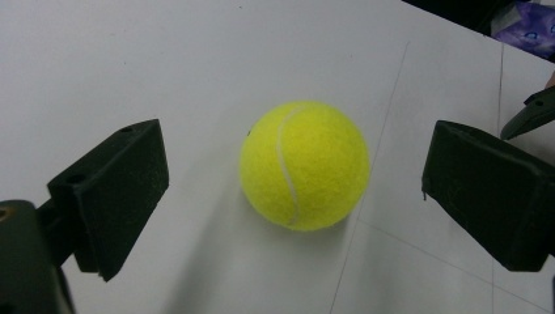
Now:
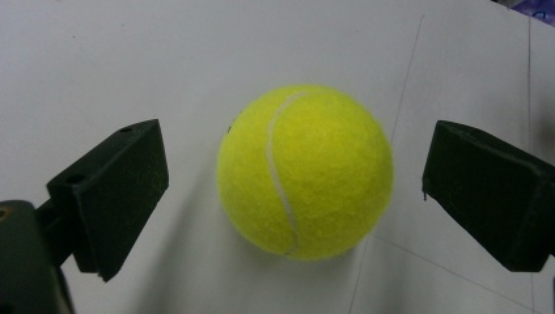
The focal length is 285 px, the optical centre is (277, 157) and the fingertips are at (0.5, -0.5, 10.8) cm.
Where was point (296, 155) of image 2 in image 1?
[297, 149]
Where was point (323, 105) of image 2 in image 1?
[317, 115]
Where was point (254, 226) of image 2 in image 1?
[267, 200]
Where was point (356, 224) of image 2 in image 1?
[340, 199]
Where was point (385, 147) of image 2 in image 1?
[361, 145]
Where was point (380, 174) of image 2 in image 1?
[356, 164]
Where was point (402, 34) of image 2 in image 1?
[390, 59]
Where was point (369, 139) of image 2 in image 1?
[349, 139]
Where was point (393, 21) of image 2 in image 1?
[382, 48]
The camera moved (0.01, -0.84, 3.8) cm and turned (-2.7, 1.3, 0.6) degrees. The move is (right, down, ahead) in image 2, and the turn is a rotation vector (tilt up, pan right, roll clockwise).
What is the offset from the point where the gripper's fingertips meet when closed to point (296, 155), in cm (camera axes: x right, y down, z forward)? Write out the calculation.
In image 1: (297, 149)
Lens distortion: small
Corrected for the turn = (297, 149) rotated by (2.7, -1.3, -0.6) degrees = (290, 135)
Shift in y = 135 - 155 = -20 px
Pixels from centre = 135 - 157 = -22 px
Depth = (focal length * move down - pixels from centre * move ahead) / shift = (285 * (-0.84) - (-22) * 3.8) / (-20) = (-239.4 - (-83.6)) / (-20) = -155.8 / (-20) = 7.8 cm
Right of the camera = (x - centre x) * depth / focal length = (296 - 277) * 7.8 / 285 = 0.5 cm
Down from the camera = (y - centre y) * depth / focal length = (155 - 157) * 7.8 / 285 = -0.1 cm
From the fingertips = (right, down, depth) - fingertips = (0.5, -0.1, 7.8) - (0.5, -0.5, 10.8) = (0.0, 0.4, -3.0) cm
Between the fingers? maybe
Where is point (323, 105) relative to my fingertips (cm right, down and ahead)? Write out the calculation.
In image 1: (317, 115)
Lens distortion: small
Corrected for the turn = (317, 115) rotated by (2.7, -1.3, -0.6) degrees = (310, 101)
Shift in x = 310 - 323 = -13 px
Pixels from centre = 310 - 277 = 33 px
Depth = (focal length * move right - pixels from centre * move ahead) / shift = (285 * 0.01 - 33 * 3.8) / (-13) = (2.85 - 125.4) / (-13) = -122.55 / (-13) = 9.4 cm
Right of the camera = (x - centre x) * depth / focal length = (323 - 277) * 9.4 / 285 = 1.5 cm
Down from the camera = (y - centre y) * depth / focal length = (105 - 157) * 9.4 / 285 = -1.7 cm
From the fingertips = (right, down, depth) - fingertips = (1.5, -1.7, 9.4) - (0.5, -0.5, 10.8) = (1.0, -1.2, -1.4) cm
Between the fingers? maybe
